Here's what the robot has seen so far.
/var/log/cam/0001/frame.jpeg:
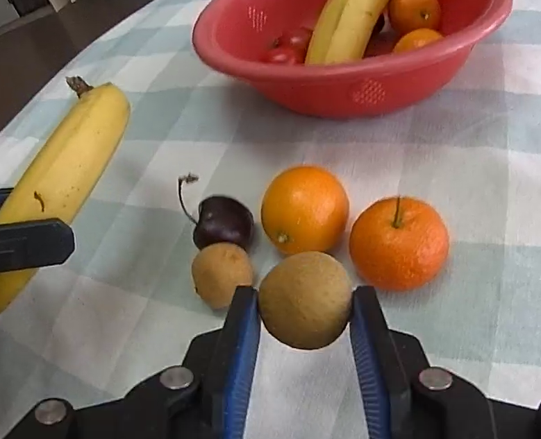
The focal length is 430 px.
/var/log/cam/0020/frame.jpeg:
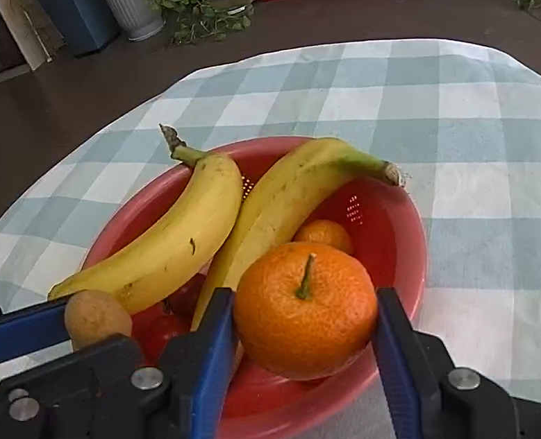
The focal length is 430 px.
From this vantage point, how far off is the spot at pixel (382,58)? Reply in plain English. Looks like 0.414 m.
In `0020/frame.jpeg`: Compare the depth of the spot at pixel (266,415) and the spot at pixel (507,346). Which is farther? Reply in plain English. Probably the spot at pixel (507,346).
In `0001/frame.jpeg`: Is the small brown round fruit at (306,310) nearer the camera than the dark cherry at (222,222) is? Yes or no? yes
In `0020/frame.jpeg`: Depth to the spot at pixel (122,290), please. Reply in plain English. Maybe 0.197 m.
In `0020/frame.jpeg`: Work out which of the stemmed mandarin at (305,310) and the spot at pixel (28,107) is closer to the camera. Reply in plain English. Going with the stemmed mandarin at (305,310).
